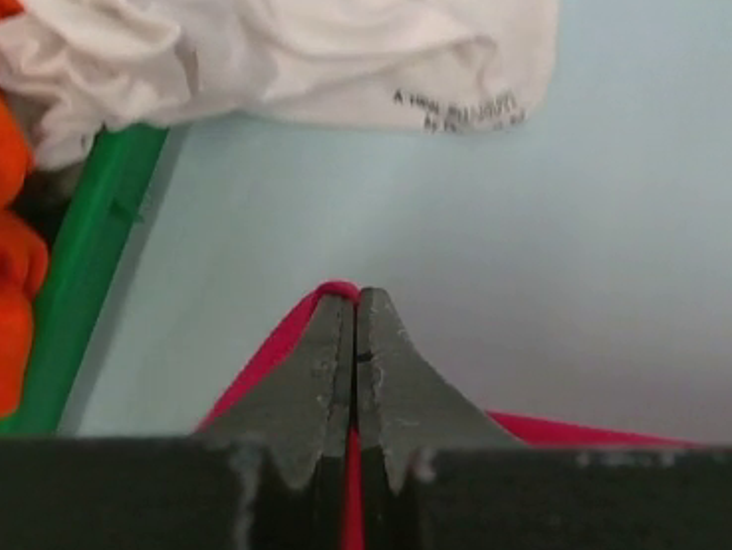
What is the distance between the camera and pixel (596, 205) in cm? Return JSON.
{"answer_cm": 33.7}
Need the closer of pixel (381, 338) and pixel (526, 358) to the camera. Return JSON.
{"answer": "pixel (381, 338)"}
How far away from the viewer does pixel (123, 38) sit in cm? Return JSON.
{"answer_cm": 24.4}
From the camera's viewpoint, is pixel (364, 348) closer in than pixel (534, 356)? Return JSON.
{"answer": true}
Give me the range from the camera to pixel (389, 342). (Unit: cm) Return JSON.
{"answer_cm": 11.5}
